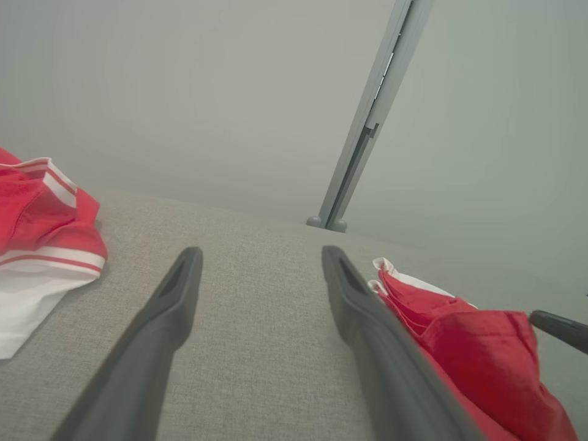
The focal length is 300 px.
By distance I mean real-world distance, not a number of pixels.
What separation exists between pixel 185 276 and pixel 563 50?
0.93 metres

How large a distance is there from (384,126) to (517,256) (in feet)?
2.00

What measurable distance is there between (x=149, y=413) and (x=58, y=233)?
0.771ft

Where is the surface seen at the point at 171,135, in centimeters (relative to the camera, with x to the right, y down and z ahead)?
(-28.2, -19.5, 67.4)

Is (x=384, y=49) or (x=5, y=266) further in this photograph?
(x=384, y=49)

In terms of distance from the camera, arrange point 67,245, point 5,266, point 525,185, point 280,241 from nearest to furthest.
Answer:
point 5,266
point 67,245
point 280,241
point 525,185

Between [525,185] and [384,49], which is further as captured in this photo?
[525,185]

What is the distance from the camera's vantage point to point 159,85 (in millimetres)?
621

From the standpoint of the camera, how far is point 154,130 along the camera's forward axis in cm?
66.3

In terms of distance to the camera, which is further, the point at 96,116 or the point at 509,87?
the point at 509,87

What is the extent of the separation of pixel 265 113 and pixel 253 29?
0.16 meters

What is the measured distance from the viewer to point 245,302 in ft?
0.95

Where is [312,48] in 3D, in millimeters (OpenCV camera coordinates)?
(35, -347, 620)

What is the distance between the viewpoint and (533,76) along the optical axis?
69.6 cm

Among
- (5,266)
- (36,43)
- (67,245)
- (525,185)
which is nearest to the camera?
(5,266)

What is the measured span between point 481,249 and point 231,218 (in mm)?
811

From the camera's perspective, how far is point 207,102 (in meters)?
0.65

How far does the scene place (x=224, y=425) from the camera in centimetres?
19.2

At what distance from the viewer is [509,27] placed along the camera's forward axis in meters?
0.65

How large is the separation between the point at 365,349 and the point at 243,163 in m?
0.69

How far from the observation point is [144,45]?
58.2 cm

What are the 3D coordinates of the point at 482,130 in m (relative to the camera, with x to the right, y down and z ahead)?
(0.442, -0.211, 0.748)

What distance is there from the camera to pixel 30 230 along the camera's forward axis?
0.668 ft
